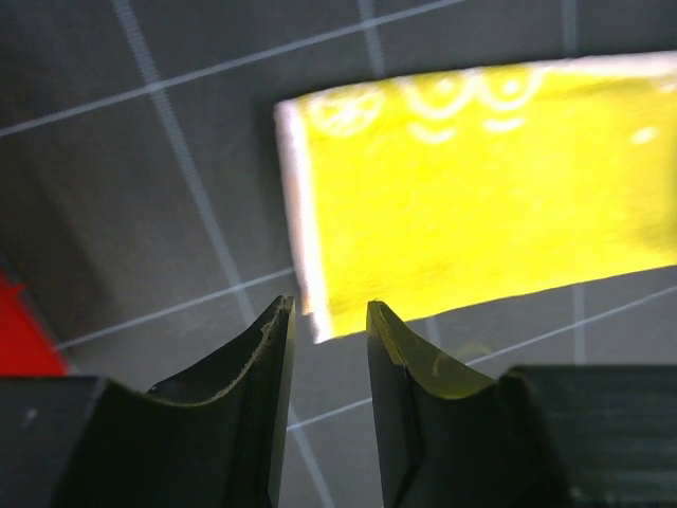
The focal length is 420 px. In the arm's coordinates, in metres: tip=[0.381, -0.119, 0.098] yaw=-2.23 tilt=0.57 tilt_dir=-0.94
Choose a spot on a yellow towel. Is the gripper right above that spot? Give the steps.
Yellow towel: at (442, 191)
Where the gripper would land: (308, 248)
Gap right in the image ~ 0.071 m
Gap up in the image ~ 0.027 m
Image right, in the arm's axes = (cos(yaw), sin(yaw)) = (cos(-2.23), sin(-2.23)) = (-0.612, -0.790)
Image up, in the arm's axes = (-sin(yaw), cos(yaw)) = (0.790, -0.612)
Move = gap right * image right + gap up * image up = 0.071 * (-0.612, -0.790) + 0.027 * (0.790, -0.612) = (-0.022, -0.073) m
New position = tip + move = (0.381, -0.119) + (-0.022, -0.073) = (0.359, -0.192) m
Length of the move = sqrt((-0.022)**2 + (-0.073)**2) = 0.076 m
Lined up (within 0.02 m)? 0.076 >= 0.02, so no
